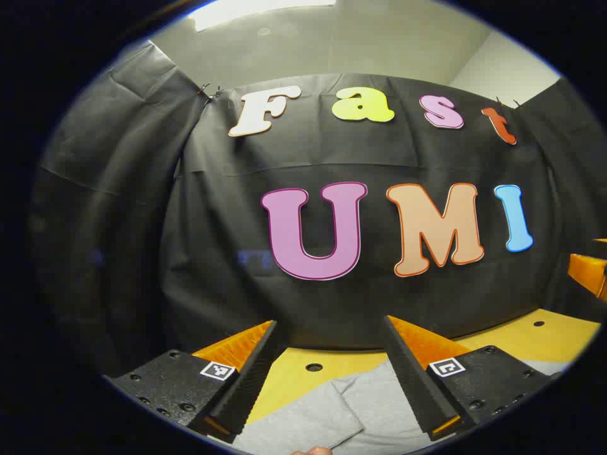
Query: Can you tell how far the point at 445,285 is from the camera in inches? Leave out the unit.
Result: 19.1
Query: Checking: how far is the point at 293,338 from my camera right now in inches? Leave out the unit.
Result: 23.9
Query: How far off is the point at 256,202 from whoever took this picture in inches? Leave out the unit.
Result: 25.6
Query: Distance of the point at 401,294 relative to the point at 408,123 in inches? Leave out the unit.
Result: 27.5
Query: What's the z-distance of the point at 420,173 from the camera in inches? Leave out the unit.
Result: 22.1
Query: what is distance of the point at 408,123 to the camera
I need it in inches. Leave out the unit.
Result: 23.5
